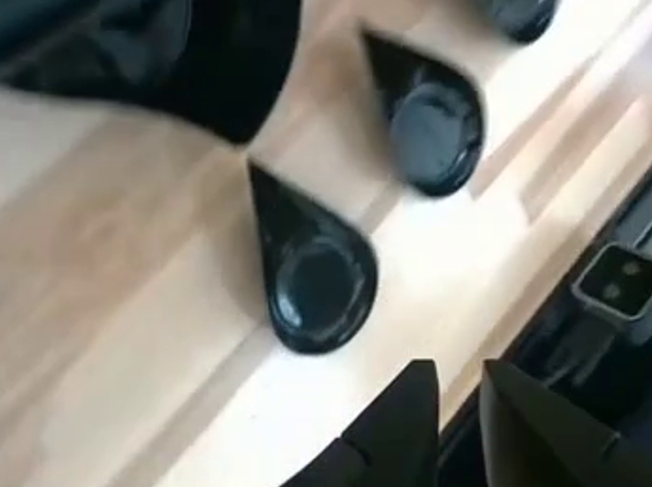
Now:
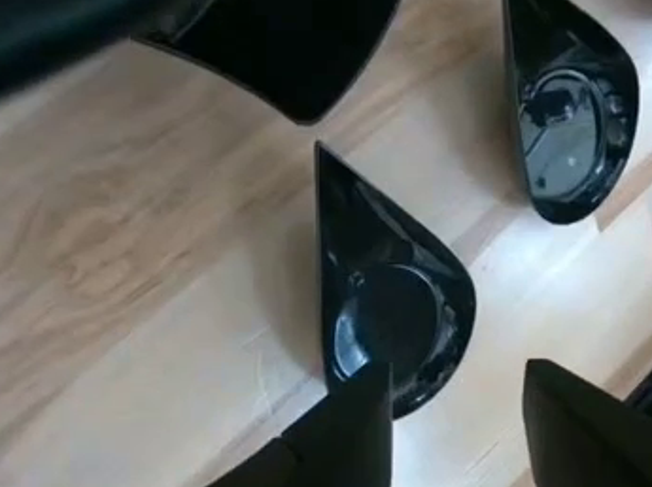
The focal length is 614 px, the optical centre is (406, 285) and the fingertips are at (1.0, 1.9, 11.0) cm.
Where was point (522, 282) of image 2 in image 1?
[415, 239]
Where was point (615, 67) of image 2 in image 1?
[459, 84]
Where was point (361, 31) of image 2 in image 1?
[270, 78]
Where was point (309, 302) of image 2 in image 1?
[254, 270]
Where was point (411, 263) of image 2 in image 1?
[326, 236]
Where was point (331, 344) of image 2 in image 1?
[273, 295]
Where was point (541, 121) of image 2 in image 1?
[410, 130]
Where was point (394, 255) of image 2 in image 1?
[313, 231]
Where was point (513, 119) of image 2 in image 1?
[388, 130]
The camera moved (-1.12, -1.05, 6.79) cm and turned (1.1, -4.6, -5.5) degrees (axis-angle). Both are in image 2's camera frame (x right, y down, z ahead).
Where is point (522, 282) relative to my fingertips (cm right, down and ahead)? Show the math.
In image 1: (415, 239)
Lens distortion: small
Corrected for the turn = (415, 239) rotated by (-1.1, 4.6, 5.5) degrees = (468, 254)
Disparity in x = 468 − 522 = -54 px
Pixels from centre = 468 − 406 = 62 px
Depth = (focal length × move right − pixels from centre × move ahead) ÷ disparity = (614 × (-1.12) − 62 × 6.79) ÷ (-54) = (-687.68 − 420.98) ÷ (-54) = -1108.66 ÷ (-54) = 20.5 cm
Right of the camera = (x − centre x) × depth ÷ focal length = (522 − 406) × 20.5 ÷ 614 = 3.9 cm
Down from the camera = (y − centre y) × depth ÷ focal length = (282 − 285) × 20.5 ÷ 614 = -0.1 cm
From the fingertips = (right, down, depth) − fingertips = (3.9, -0.1, 20.5) − (1.0, 1.9, 11.0) = (2.9, -2.0, 9.5) cm
Is that point where the fingertips would close? no
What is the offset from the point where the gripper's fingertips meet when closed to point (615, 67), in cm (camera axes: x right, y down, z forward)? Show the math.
In image 1: (459, 84)
Lens distortion: small
Corrected for the turn = (459, 84) rotated by (-1.1, 4.6, 5.5) degrees = (527, 103)
Disparity in x = 527 − 615 = -88 px
Pixels from centre = 527 − 406 = 121 px
Depth = (focal length × move right − pixels from centre × move ahead) ÷ disparity = (614 × (-1.12) − 121 × 6.79) ÷ (-88) = (-687.68 − 821.59) ÷ (-88) = -1509.27 ÷ (-88) = 17.2 cm
Right of the camera = (x − centre x) × depth ÷ focal length = (615 − 406) × 17.2 ÷ 614 = 5.9 cm
Down from the camera = (y − centre y) × depth ÷ focal length = (67 − 285) × 17.2 ÷ 614 = -6.1 cm
From the fingertips = (right, down, depth) − fingertips = (5.9, -6.1, 17.2) − (1.0, 1.9, 11.0) = (4.9, -8.0, 6.2) cm
Is that point where the fingertips would close? no
